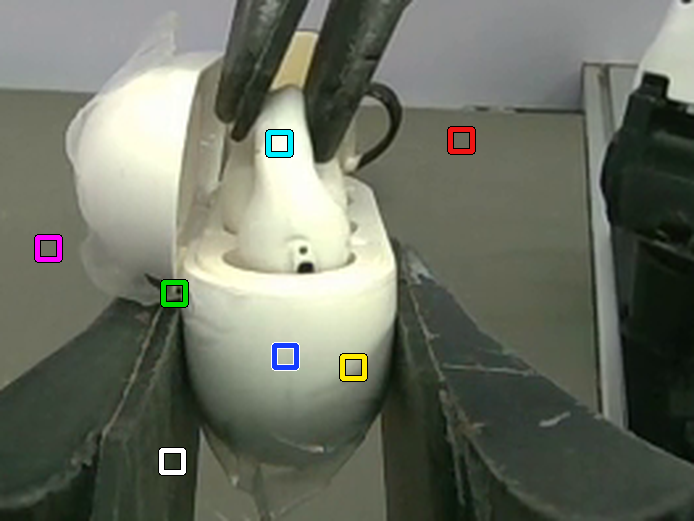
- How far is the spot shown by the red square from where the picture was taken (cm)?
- ~74.6 cm
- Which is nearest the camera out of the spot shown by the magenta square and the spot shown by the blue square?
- the spot shown by the blue square
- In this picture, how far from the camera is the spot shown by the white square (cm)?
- ~10.1 cm
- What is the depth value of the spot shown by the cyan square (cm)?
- ~11.9 cm
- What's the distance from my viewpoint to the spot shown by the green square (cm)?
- ~11.9 cm
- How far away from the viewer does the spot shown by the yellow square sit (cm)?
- ~11.2 cm
